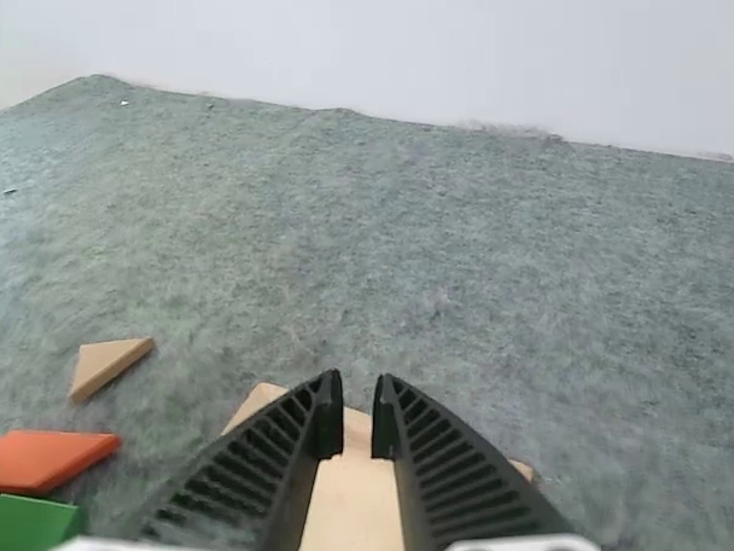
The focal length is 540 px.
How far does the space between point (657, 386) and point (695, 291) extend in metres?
0.080

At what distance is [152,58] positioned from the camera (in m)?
0.677

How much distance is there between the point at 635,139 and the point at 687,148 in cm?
4.0

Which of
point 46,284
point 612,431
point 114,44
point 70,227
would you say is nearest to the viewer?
point 612,431

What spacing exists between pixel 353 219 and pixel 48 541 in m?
0.258

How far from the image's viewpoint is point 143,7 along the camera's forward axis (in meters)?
0.636

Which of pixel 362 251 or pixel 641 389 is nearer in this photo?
pixel 641 389

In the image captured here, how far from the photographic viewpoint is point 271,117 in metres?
0.548

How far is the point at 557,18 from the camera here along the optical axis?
1.427ft

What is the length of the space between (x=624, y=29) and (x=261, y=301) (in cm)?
34.4

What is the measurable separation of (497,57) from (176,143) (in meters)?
0.303

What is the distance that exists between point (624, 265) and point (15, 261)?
0.405 metres

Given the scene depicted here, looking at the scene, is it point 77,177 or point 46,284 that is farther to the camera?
point 77,177

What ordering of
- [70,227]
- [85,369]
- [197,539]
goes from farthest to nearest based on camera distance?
1. [70,227]
2. [85,369]
3. [197,539]

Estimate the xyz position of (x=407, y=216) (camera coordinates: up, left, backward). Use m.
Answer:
(0.042, -0.029, -0.390)

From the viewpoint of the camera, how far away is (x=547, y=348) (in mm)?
280

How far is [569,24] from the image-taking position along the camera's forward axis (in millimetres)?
434

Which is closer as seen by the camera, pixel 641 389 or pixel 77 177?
pixel 641 389

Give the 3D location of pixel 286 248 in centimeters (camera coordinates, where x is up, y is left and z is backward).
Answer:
(1.8, 5.4, -37.1)

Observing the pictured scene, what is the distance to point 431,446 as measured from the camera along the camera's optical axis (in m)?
0.103

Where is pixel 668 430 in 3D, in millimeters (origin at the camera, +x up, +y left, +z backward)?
(-68, -133, -237)

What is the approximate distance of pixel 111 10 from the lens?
660 mm

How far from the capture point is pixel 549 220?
37.2 centimetres
